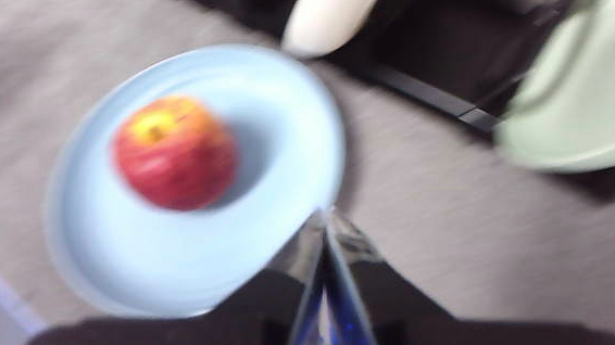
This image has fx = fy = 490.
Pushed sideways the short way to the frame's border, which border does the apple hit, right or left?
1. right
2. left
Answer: 2
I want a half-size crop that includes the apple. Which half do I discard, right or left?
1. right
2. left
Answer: 1
